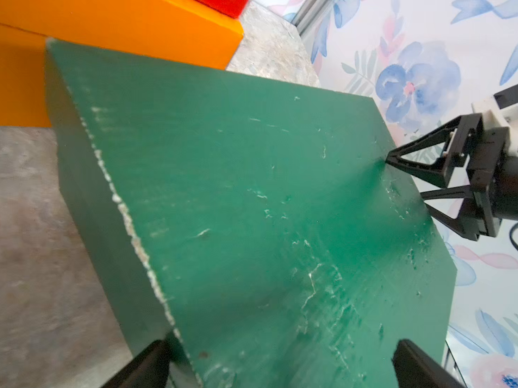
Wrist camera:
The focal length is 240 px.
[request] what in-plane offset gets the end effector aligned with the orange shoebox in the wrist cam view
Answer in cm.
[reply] 12.0 cm left, then 11.4 cm up
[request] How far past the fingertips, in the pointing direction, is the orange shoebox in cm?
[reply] 7.4 cm
